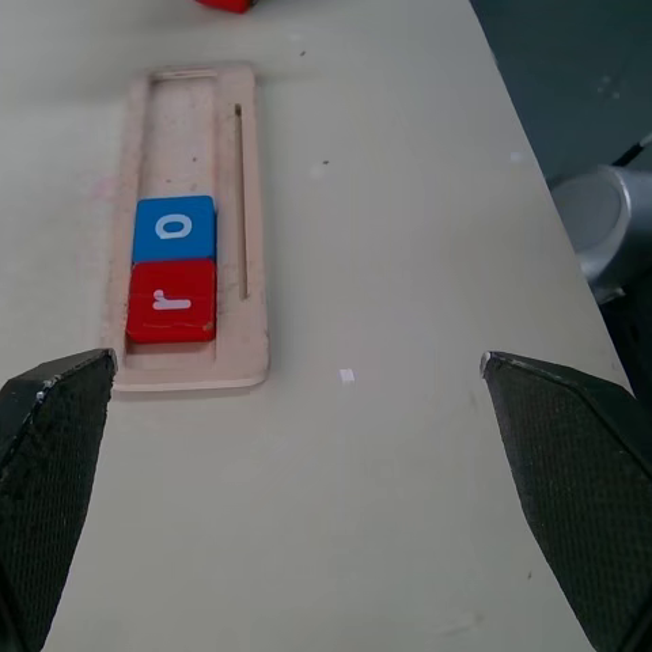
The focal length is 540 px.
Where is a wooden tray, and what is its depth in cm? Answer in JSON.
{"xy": [190, 116], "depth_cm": 23.7}
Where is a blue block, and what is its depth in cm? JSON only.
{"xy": [175, 227], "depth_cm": 20.1}
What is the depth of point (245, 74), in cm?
24.7
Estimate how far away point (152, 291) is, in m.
0.189
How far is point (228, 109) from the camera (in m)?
0.236
